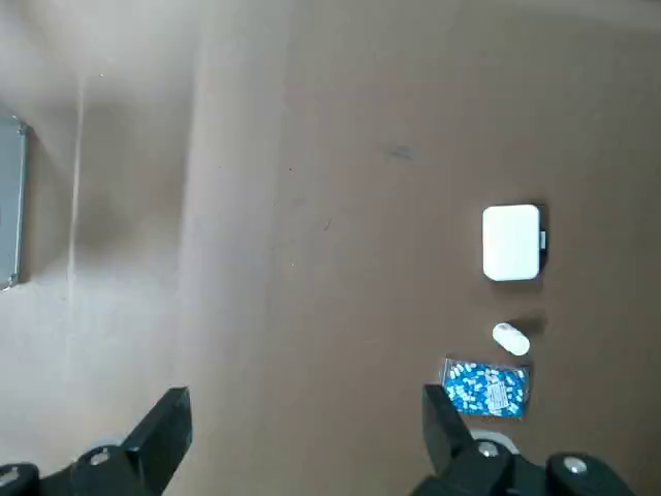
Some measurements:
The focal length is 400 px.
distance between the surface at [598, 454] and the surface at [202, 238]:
72.2 cm.
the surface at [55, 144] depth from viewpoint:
57.8 cm.
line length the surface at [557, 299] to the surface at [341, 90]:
45.7 cm.
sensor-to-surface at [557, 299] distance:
61.7 cm.
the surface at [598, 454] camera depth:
64.9 cm.
